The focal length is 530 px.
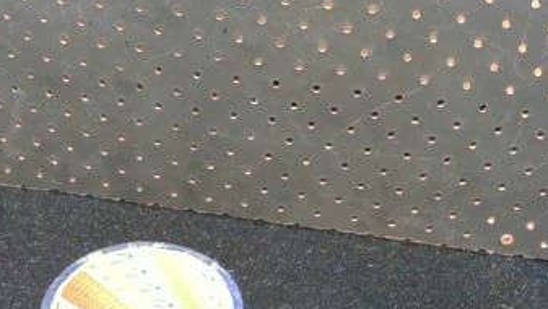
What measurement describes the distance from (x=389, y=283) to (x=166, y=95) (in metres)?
0.190

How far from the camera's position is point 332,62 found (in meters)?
0.334

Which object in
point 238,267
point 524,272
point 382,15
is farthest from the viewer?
point 524,272

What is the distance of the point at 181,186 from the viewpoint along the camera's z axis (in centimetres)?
38.0

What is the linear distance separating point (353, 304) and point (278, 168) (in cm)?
10.3

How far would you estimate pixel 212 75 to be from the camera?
345mm

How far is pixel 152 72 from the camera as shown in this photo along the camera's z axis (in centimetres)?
34.7

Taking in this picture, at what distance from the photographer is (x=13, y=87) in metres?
0.360

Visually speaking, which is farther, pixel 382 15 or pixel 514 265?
pixel 514 265

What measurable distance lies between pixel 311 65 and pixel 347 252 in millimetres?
128

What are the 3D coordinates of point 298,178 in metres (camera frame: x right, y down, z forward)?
(0.016, 0.016, 0.369)

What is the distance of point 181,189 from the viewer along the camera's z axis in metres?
0.382

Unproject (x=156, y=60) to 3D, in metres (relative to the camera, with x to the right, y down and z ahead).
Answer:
(-0.076, -0.061, 0.344)

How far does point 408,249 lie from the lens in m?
0.376

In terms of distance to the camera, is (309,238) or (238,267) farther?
(309,238)

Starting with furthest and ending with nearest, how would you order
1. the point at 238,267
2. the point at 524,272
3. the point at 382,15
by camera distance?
the point at 524,272, the point at 238,267, the point at 382,15

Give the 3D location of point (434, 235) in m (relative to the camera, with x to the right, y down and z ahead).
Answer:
(0.111, 0.056, 0.377)

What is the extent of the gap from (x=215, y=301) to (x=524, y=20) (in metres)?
0.233

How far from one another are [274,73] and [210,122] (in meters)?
0.055

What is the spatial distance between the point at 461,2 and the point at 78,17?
23.3 centimetres

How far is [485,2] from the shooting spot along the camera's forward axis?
31.1 centimetres

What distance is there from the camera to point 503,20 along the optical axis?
0.314 m

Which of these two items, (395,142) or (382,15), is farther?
(395,142)
